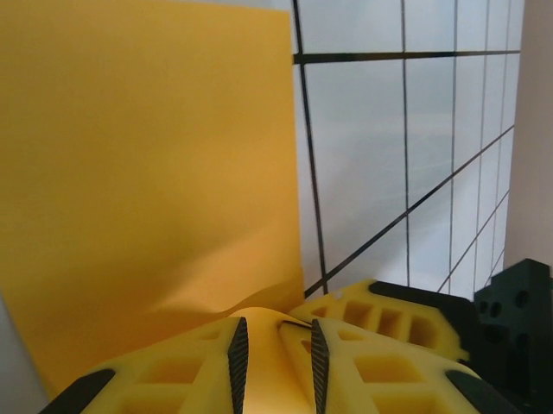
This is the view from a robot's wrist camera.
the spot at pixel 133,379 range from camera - 6.1 cm
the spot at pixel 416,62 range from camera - 21.5 cm
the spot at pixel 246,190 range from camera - 12.1 cm
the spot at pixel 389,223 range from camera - 21.4 cm
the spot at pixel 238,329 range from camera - 8.2 cm
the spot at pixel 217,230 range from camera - 11.4 cm
